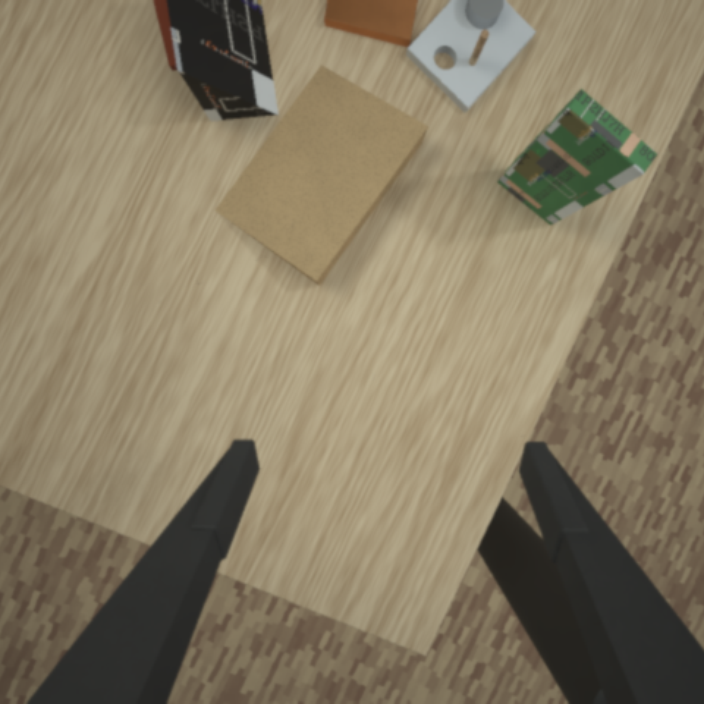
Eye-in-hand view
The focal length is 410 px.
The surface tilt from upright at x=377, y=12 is 90°.
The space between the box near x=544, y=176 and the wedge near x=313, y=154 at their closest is 0.068 meters.
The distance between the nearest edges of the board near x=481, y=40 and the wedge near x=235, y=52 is 0.105 meters.
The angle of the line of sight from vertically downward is 2°.
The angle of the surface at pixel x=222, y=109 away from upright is 0°.
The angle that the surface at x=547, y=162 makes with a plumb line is 0°.
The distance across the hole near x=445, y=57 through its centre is 0.018 meters.
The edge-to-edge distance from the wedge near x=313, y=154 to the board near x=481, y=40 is 0.042 meters.
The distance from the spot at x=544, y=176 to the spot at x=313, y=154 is 0.170 meters.
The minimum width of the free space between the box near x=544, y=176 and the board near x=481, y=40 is 0.055 meters.
